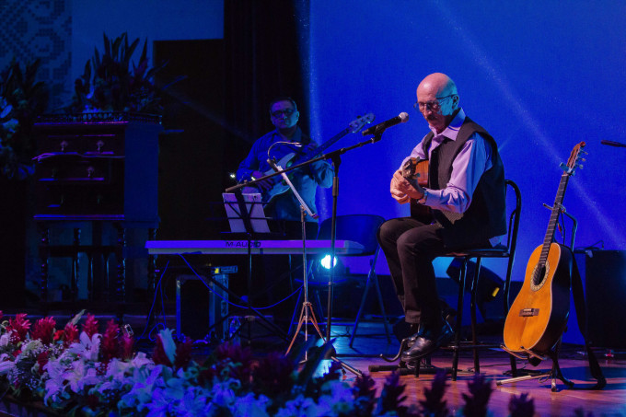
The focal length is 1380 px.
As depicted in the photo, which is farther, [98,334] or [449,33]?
[449,33]

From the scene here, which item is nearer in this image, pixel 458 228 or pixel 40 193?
pixel 458 228

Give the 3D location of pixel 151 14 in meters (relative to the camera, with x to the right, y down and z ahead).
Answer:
(-1.66, -2.00, 14.18)

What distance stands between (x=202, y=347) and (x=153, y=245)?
953 mm

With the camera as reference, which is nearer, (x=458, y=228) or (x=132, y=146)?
(x=458, y=228)

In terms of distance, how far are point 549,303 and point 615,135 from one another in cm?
445

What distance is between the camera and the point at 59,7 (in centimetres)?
1468

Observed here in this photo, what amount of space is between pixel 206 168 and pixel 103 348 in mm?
9887

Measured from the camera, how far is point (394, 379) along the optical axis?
2832 mm

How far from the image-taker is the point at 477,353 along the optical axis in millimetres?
6781

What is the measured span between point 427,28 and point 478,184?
573 centimetres

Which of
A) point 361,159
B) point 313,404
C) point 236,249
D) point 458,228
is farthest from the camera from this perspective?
point 361,159

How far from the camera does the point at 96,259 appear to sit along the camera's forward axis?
12766 millimetres

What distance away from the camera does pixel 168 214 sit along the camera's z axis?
13.7 m

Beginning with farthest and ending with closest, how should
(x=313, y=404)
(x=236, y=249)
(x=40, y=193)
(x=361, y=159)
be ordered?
(x=361, y=159) → (x=40, y=193) → (x=236, y=249) → (x=313, y=404)

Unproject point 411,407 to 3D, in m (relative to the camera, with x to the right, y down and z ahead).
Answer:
(0.19, 0.38, 2.62)

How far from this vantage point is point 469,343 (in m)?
6.88

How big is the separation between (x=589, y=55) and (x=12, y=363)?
6975mm

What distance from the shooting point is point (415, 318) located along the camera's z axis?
22.0 feet

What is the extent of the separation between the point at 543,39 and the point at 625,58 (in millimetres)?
896

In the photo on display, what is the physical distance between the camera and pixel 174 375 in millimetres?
3301

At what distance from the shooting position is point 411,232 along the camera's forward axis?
21.8ft

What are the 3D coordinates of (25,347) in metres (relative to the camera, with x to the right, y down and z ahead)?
(-0.92, 0.45, 4.43)
